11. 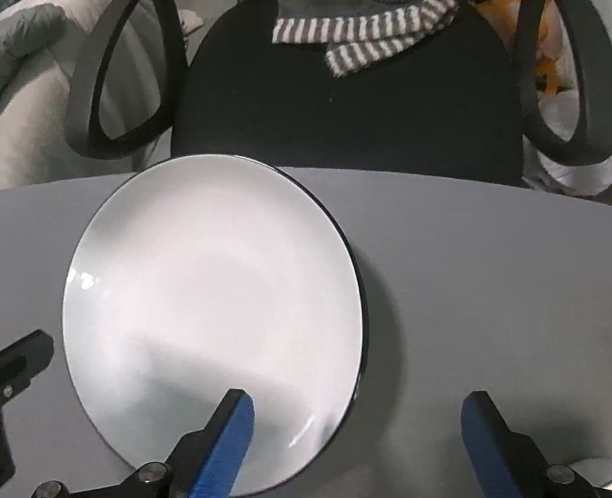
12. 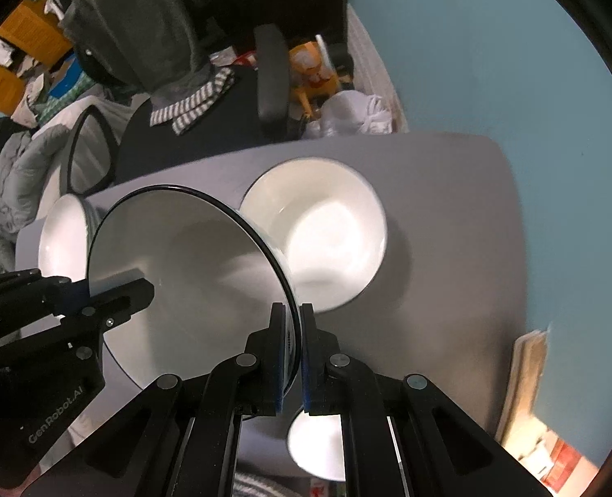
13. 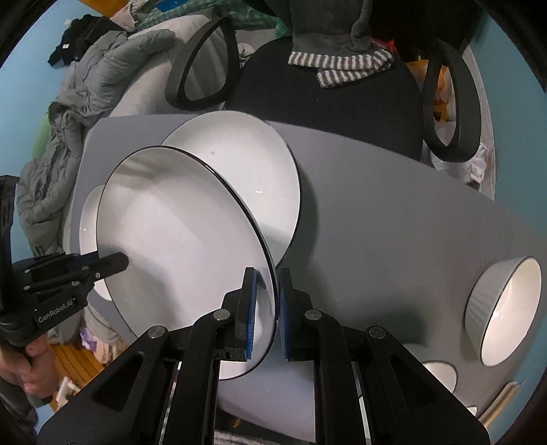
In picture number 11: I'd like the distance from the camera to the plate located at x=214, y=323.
Close to 7.7 in.
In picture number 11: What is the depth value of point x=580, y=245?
I'd say 7.2 in.
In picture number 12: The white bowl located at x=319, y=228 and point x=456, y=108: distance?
11.4 in
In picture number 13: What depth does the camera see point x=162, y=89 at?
Point x=162, y=89 sits about 24.8 in away.
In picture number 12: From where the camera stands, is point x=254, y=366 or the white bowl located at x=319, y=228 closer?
Looks like point x=254, y=366.
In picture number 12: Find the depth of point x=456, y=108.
I'd estimate 11.0 in.
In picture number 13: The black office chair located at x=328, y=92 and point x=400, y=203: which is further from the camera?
The black office chair located at x=328, y=92 sits farther back.
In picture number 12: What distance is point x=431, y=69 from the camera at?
Estimated at 11.9 in.
